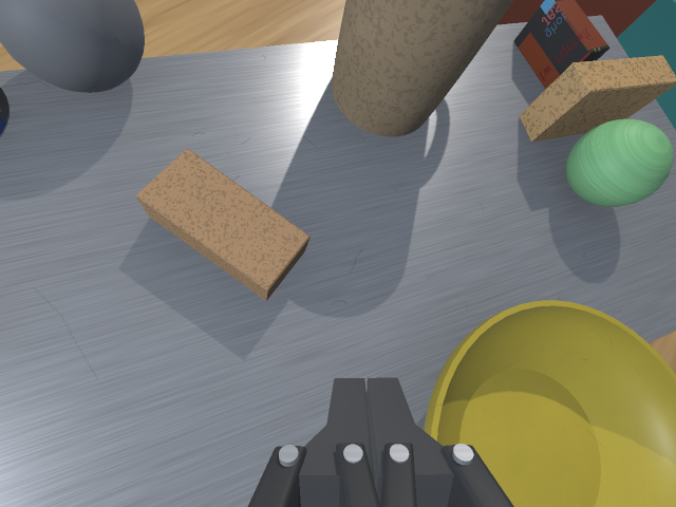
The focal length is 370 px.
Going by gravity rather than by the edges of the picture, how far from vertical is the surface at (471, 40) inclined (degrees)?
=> ~1°.
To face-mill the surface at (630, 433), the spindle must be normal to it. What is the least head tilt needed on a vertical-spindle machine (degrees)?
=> ~34°.
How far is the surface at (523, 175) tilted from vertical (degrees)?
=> ~90°.
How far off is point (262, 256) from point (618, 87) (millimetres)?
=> ~245 millimeters.
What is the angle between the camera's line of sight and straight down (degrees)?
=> ~22°.
